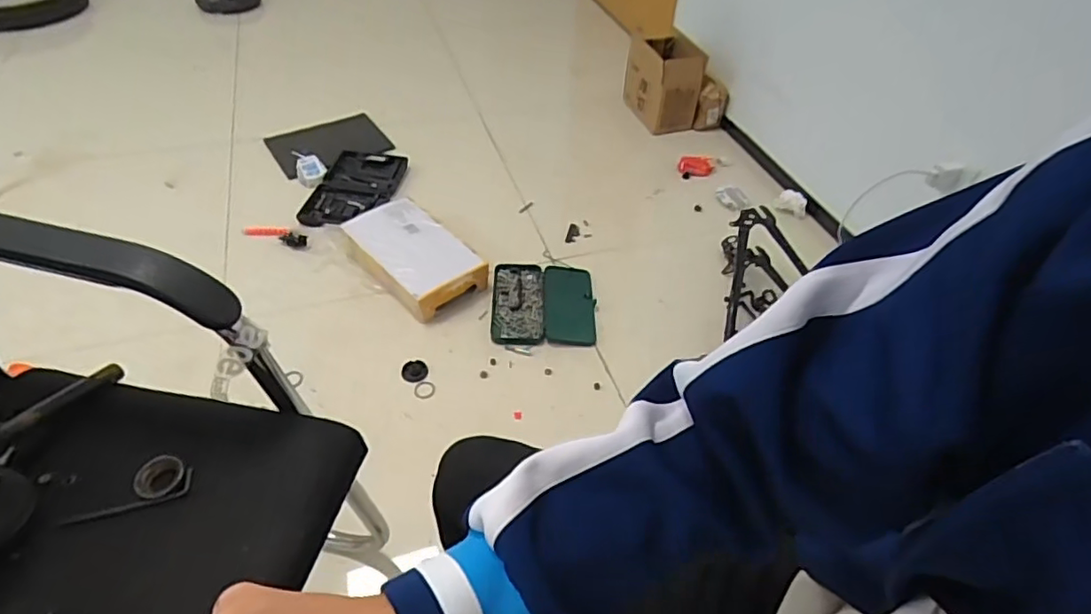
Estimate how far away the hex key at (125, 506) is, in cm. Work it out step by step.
Endpoints: (61, 526), (193, 473)
Physical size ≈ 14.2 cm
Apparent size = sqrt((193 - 61)^2 + (526 - 473)^2) = 142 px
Focal length ≈ 600 px
Distance from the camera = focal length * physical size / apparent size = 600 * 14.2 / 142 = 60.0 cm
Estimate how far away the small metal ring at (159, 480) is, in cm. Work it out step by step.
Endpoints: (134, 476), (185, 476)
Physical size ≈ 5.1 cm
Apparent size = 185 - 134 = 51 px
Distance from the camera = focal length * physical size / apparent size = 600 * 5.1 / 51 = 60.0 cm
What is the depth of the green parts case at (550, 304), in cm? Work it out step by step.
Endpoints: (491, 304), (595, 304)
Physical size ≈ 25.1 cm
Apparent size = 595 - 491 = 104 px
Distance from the camera = focal length * physical size / apparent size = 600 * 25.1 / 104 = 144.8 cm
